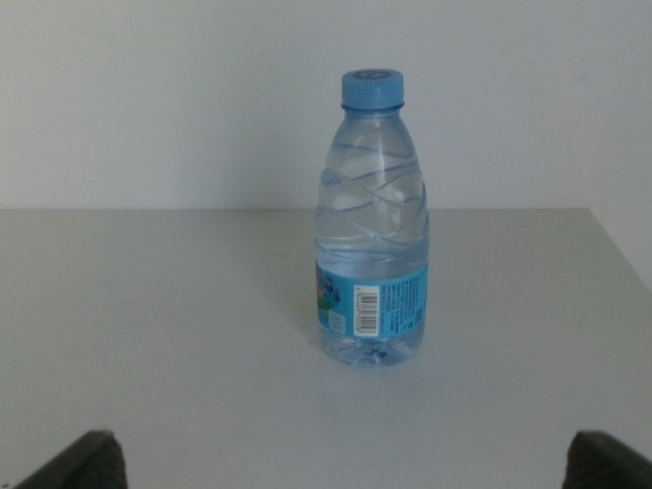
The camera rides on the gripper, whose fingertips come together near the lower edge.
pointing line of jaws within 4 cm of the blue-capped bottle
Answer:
Yes
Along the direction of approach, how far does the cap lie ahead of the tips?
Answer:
Approx. 26 cm
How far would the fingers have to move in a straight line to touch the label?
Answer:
Approx. 27 cm
